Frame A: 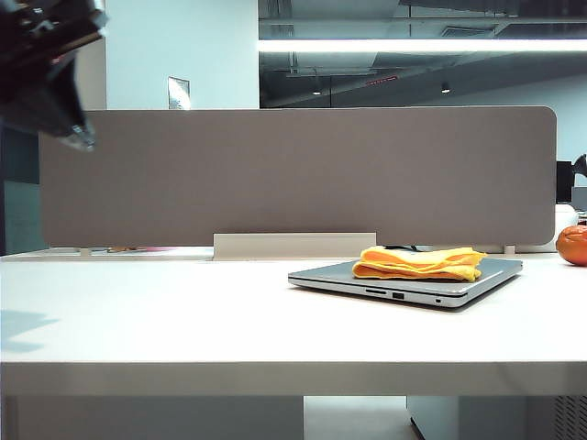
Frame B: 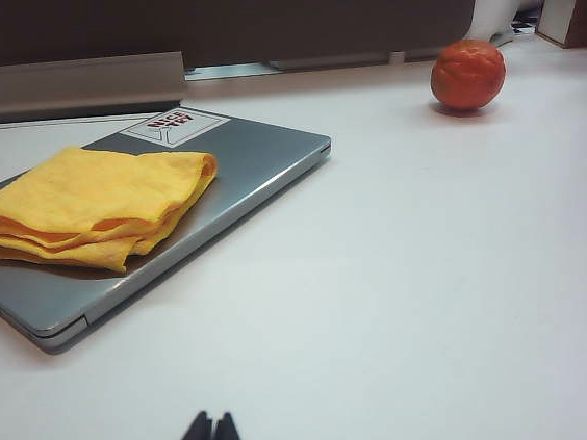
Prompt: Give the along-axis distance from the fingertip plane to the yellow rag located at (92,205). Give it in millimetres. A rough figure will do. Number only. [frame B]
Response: 247

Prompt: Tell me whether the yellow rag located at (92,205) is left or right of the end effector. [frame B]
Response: left

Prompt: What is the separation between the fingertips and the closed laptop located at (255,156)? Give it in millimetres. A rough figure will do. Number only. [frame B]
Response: 381

